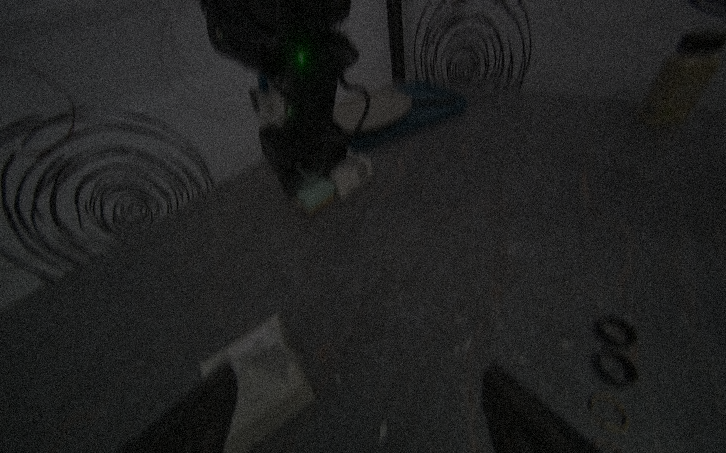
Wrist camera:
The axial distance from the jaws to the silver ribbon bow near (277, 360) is 79 mm.
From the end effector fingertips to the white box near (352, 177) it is 340 mm.
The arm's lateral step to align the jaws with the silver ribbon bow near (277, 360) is 69 mm left.
